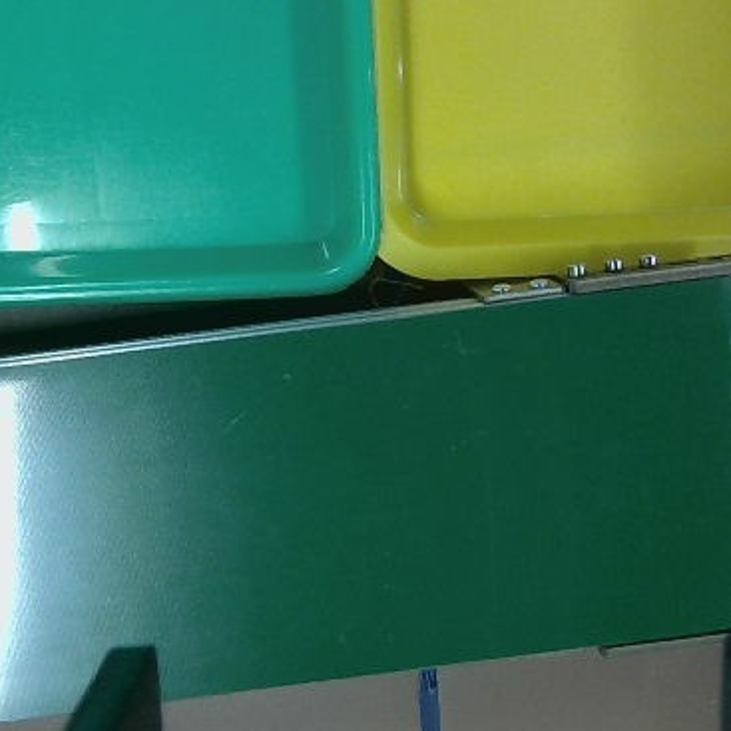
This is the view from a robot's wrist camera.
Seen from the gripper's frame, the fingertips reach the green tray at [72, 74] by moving 142 mm left, 141 mm up and 264 mm forward.
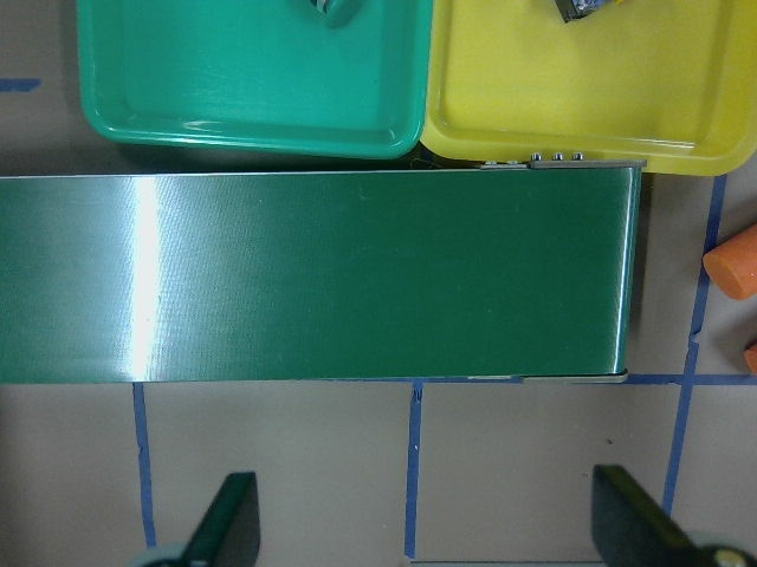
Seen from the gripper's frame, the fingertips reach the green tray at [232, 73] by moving 126 mm left, 188 mm up and 280 mm forward.
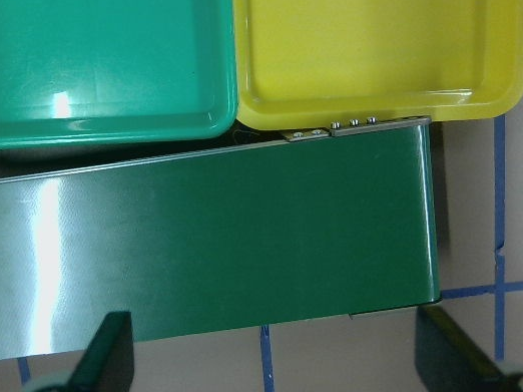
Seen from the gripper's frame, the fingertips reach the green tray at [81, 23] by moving 149 mm left, 142 mm up and 266 mm forward.
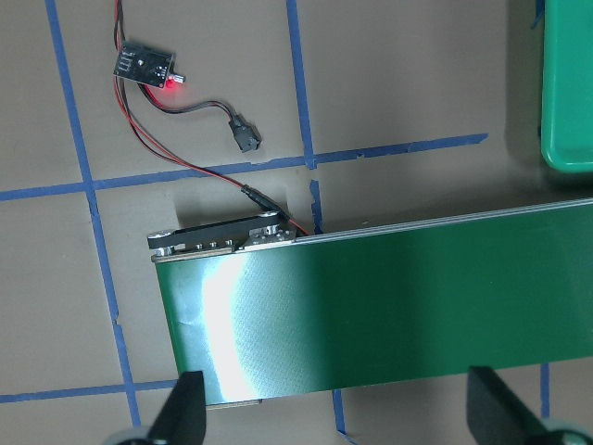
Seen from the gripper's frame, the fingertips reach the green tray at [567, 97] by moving 258 mm right, 154 mm up and 297 mm forward.
